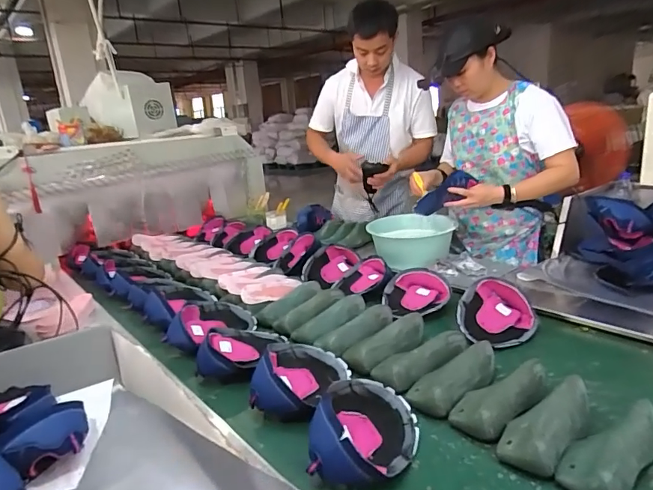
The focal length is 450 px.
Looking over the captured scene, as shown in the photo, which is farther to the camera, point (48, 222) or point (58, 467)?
point (48, 222)

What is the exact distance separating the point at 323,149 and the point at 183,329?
1215 millimetres

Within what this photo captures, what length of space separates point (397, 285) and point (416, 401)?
1.644 ft

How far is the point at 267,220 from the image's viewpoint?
2294mm

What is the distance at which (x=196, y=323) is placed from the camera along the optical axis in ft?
3.90

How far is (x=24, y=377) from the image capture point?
2.808 feet

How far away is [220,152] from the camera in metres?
2.31

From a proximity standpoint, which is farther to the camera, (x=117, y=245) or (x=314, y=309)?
(x=117, y=245)

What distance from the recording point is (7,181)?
1.76 metres

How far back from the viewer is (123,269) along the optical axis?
1.68 metres

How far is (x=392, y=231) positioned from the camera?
1.75 meters

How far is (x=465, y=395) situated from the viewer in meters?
0.84

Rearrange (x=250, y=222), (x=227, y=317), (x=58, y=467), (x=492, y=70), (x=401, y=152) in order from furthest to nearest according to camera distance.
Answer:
(x=250, y=222) > (x=401, y=152) > (x=492, y=70) > (x=227, y=317) > (x=58, y=467)

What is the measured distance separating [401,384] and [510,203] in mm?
889

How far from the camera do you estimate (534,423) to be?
70.8cm

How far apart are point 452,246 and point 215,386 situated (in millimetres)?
1000

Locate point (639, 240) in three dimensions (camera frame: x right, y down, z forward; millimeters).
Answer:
(849, -11, 1222)

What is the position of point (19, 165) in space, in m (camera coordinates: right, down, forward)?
(-1.192, -0.310, 1.752)

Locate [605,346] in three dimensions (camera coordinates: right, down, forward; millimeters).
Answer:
(632, 230, 1021)

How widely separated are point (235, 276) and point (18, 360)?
692 mm

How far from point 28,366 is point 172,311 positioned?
0.42m

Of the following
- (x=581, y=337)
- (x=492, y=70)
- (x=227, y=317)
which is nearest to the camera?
(x=581, y=337)
